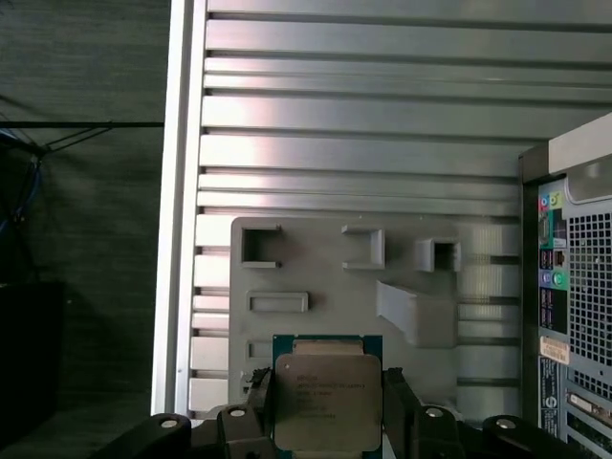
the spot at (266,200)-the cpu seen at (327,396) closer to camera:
The cpu seen at (327,396).
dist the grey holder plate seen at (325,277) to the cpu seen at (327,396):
22 centimetres.
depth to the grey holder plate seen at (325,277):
36 centimetres.
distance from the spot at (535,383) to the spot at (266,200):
31 centimetres.
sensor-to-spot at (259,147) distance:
38 centimetres.
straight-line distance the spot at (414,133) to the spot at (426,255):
13 centimetres.
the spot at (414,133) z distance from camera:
38 centimetres.
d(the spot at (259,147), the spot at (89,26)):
127 centimetres.
